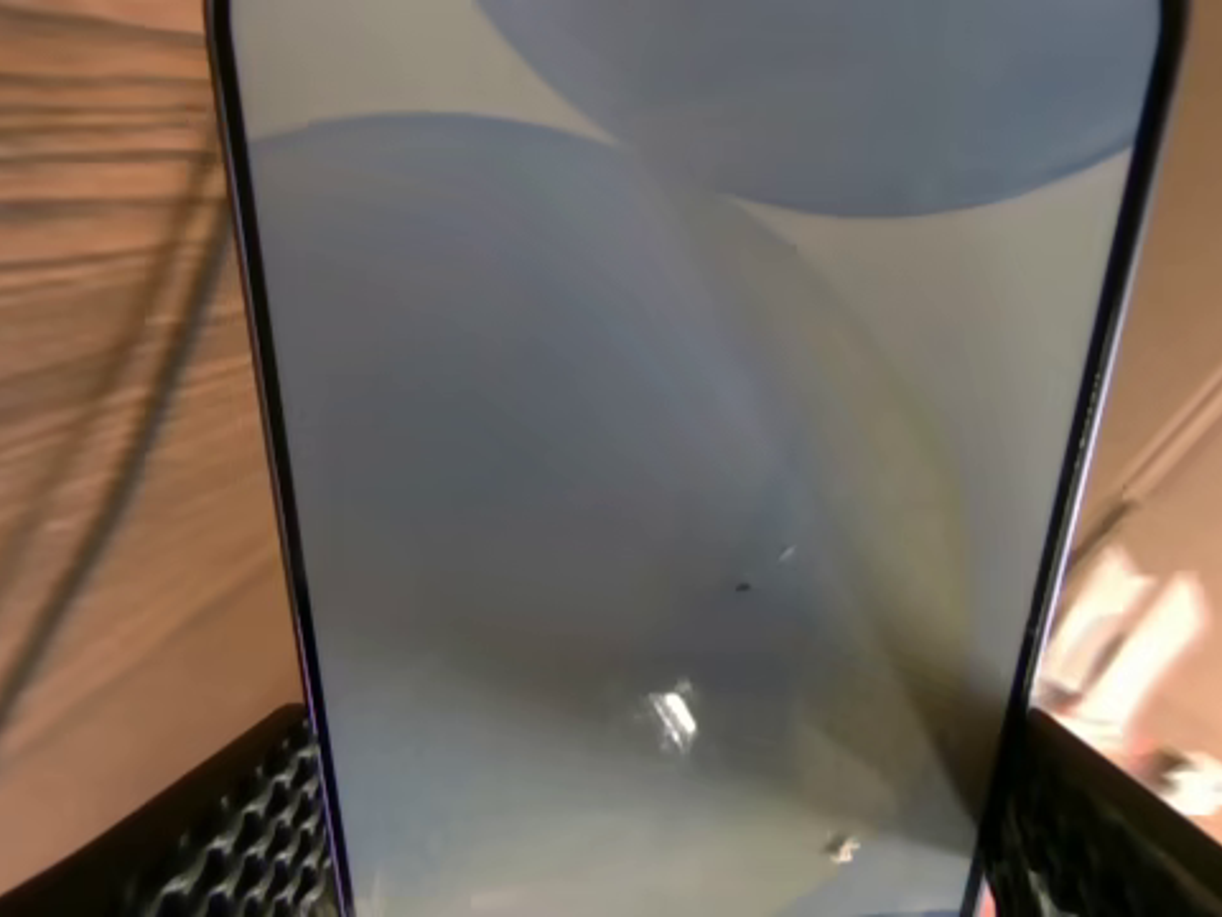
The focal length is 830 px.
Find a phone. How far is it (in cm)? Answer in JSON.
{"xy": [688, 250], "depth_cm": 7.2}
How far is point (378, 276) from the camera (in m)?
0.07
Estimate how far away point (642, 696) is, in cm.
8.4
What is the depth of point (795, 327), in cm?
7.4
